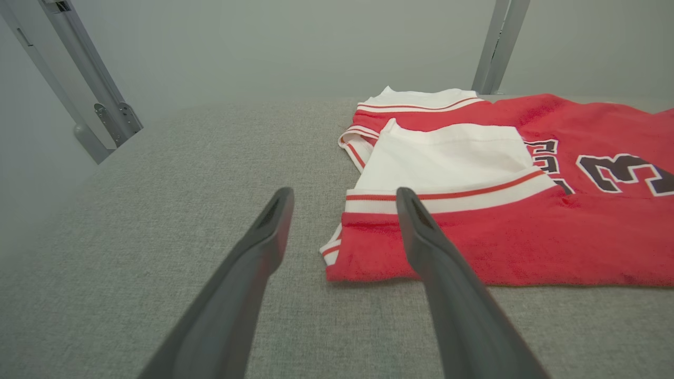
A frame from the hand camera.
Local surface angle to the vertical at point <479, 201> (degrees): 76°
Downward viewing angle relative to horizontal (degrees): 46°
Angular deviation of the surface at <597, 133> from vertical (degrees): 82°
